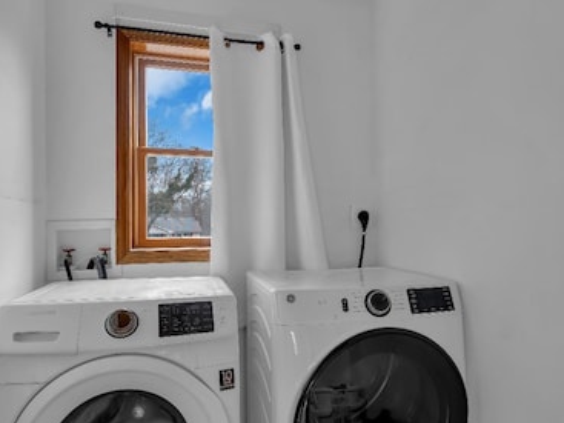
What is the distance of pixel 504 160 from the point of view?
129 centimetres

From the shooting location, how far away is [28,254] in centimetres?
181

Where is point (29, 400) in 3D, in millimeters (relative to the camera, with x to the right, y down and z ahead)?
(-698, 538, 1292)

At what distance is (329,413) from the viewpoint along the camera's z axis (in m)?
1.40

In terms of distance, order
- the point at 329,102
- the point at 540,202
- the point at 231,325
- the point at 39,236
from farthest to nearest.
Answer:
the point at 329,102 > the point at 39,236 > the point at 231,325 > the point at 540,202

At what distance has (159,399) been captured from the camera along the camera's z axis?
136cm

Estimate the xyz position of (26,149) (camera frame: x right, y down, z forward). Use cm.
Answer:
(-98, -24, 183)

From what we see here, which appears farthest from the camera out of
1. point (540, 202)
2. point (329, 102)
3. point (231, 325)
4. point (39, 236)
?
point (329, 102)

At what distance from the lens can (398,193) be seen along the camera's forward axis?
203 centimetres

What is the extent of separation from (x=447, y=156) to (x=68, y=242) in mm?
1705

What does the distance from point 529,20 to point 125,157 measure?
1788 millimetres

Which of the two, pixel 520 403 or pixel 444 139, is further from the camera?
pixel 444 139

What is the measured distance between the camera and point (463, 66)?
1.52 metres

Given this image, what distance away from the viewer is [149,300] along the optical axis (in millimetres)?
1401

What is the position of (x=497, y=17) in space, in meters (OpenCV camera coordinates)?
(0.72, -0.64, 1.34)

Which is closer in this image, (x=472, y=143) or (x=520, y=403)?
(x=520, y=403)

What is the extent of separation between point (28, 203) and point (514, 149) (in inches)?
71.2

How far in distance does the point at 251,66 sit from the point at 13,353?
1573mm

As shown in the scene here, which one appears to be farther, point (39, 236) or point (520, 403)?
point (39, 236)

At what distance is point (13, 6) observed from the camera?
5.54ft

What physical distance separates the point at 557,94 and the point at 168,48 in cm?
183

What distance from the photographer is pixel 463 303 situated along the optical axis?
4.77 feet

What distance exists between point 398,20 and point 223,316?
5.35 feet
